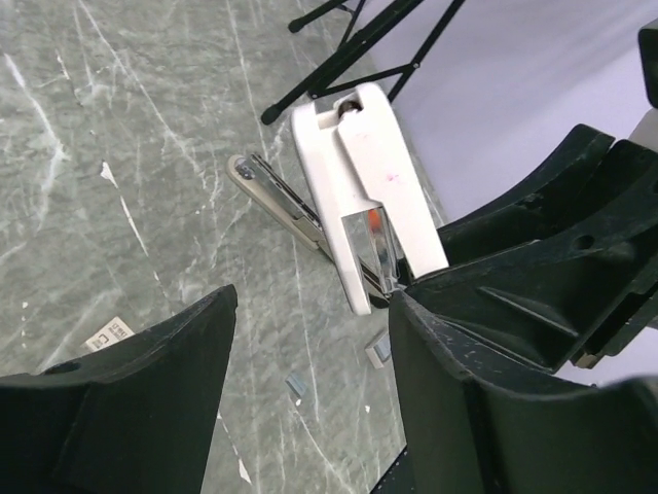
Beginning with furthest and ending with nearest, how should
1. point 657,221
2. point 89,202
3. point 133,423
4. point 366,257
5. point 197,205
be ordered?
point 366,257, point 197,205, point 89,202, point 657,221, point 133,423

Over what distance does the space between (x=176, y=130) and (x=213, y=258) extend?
5.87 inches

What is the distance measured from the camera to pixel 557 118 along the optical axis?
27.09 inches

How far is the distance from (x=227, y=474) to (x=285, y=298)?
184mm

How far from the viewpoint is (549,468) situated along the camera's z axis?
47mm

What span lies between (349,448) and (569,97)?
0.651 m

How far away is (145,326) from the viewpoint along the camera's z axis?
34.8 cm

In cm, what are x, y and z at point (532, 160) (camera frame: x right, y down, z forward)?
(37.3, -16.3, 72.9)

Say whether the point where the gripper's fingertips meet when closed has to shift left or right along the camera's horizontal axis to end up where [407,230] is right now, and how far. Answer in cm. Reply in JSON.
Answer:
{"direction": "right", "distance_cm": 3.9}

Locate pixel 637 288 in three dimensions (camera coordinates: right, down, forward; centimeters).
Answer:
(12.4, 1.6, 15.9)

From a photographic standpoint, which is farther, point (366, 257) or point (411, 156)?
point (411, 156)

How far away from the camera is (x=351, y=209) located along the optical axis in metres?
0.161

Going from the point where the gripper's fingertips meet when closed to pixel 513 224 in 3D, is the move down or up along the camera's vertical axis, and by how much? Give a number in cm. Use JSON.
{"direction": "up", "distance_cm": 3.0}

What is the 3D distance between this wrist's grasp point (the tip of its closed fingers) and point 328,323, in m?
0.352

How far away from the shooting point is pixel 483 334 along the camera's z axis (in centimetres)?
18.7

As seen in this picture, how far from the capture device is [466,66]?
0.752 m

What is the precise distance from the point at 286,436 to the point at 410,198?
332 mm

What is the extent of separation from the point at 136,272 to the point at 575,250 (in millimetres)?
335

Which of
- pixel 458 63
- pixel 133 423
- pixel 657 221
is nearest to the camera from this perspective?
pixel 133 423

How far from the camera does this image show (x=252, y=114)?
526 millimetres

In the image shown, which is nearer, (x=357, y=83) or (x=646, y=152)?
(x=646, y=152)

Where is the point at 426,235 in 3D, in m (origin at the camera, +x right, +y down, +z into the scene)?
(0.041, -0.006, 0.168)

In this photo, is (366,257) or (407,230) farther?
(366,257)

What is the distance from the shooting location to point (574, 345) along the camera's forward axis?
175mm

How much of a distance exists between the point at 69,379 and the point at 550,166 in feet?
0.707

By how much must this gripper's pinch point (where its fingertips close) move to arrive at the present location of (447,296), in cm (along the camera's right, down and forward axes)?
(5.9, 0.3, 3.0)

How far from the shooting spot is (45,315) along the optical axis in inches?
11.88
